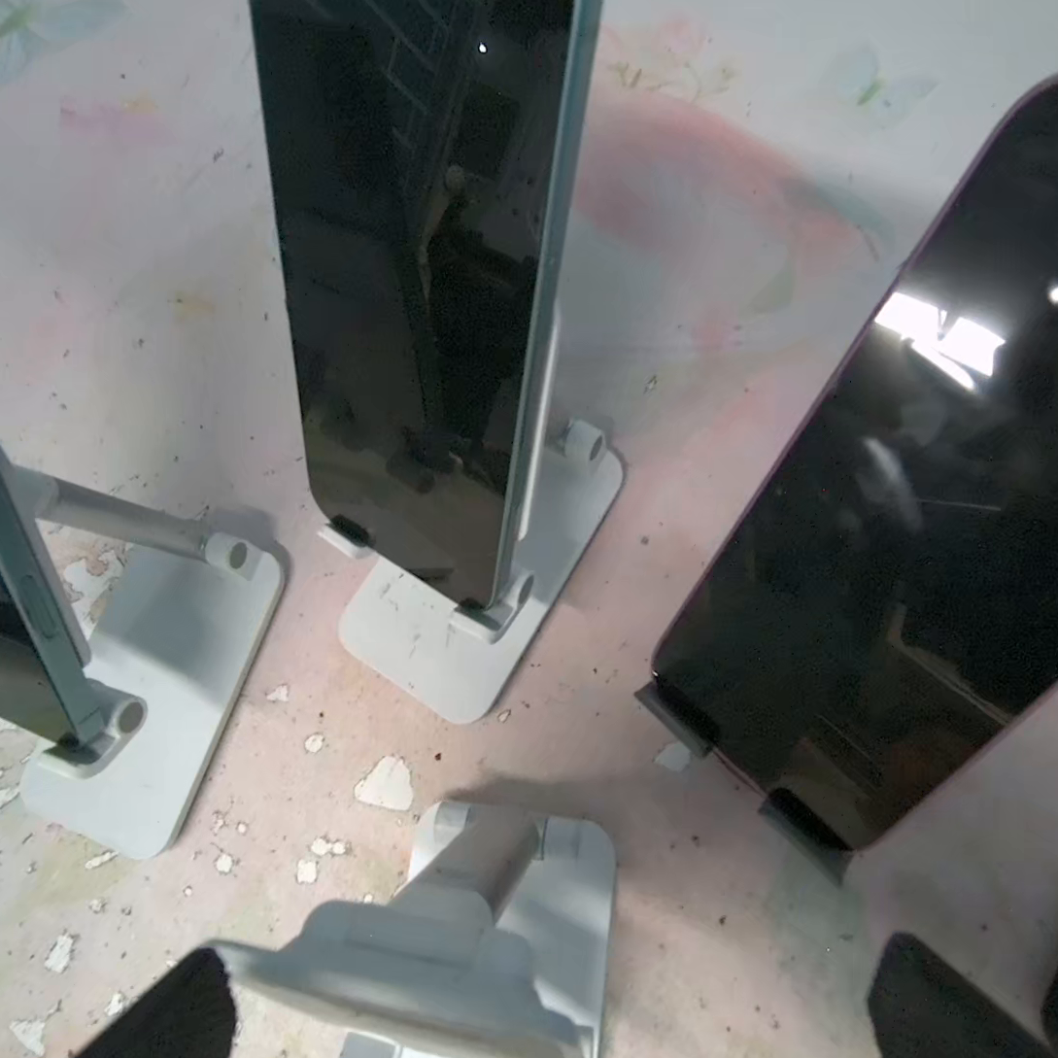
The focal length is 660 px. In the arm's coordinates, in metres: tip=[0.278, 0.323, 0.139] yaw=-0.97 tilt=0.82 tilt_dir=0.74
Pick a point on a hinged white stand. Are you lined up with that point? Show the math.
Hinged white stand: at (459, 975)
Spot straight below the gripper: (591, 904)
Offset right in the picture ≈ -0.017 m
Offset up in the picture ≈ -0.005 m
Picture right, in the arm's axes = (cos(yaw), sin(yaw)) = (cos(-0.97), sin(-0.97)) = (0.565, -0.825)
Picture up, in the arm's axes = (-sin(yaw), cos(yaw)) = (0.825, 0.565)
Move = offset right × picture right + offset up × picture up = -0.017 × (0.565, -0.825) + (-0.005) × (0.825, 0.565) = (-0.014, 0.011) m
Goal = tip + move = (0.278, 0.323) + (-0.014, 0.011) = (0.264, 0.334) m
Distance to move = √((-0.014)² + 0.011²) = 0.018 m
Lined up (within 0.02 m)? 0.018 < 0.02, so yes
